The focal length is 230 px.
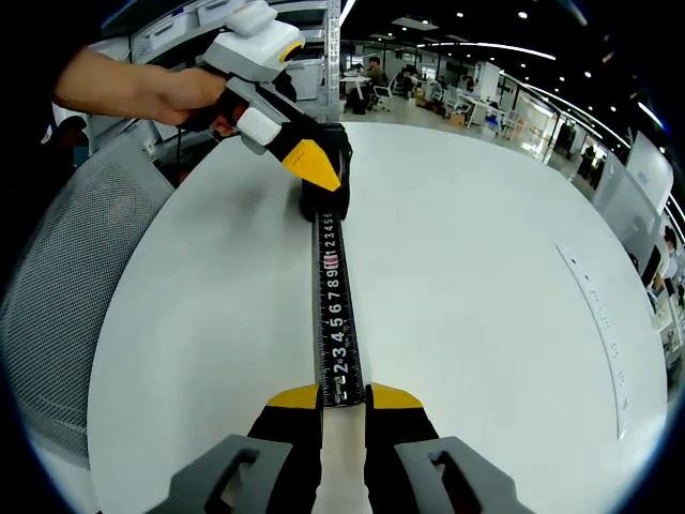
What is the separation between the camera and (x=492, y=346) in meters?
0.141

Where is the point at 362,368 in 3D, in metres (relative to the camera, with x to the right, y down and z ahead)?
(0.011, 0.060, 0.134)

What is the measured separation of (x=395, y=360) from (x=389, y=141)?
39.9 cm

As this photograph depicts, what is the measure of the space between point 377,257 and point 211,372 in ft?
0.521

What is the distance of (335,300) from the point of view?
0.151 m

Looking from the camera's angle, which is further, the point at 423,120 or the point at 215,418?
the point at 423,120

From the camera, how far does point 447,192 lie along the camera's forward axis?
266mm

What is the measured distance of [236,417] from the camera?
10.9 centimetres

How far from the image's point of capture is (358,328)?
0.151 meters

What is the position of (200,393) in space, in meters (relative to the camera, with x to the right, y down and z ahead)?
(-0.098, 0.081, 0.115)

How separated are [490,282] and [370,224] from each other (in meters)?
0.128

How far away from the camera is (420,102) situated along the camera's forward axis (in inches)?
147.09

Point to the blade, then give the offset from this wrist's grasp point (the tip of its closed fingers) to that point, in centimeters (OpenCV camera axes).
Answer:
[334, 311], offset (-1.1, -3.8, 2.0)

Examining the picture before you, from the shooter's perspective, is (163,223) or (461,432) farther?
(163,223)

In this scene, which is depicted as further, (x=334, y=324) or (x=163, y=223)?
(x=163, y=223)

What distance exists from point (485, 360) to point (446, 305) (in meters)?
0.053

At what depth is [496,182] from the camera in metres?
0.309

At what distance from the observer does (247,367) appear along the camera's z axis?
5.16 inches
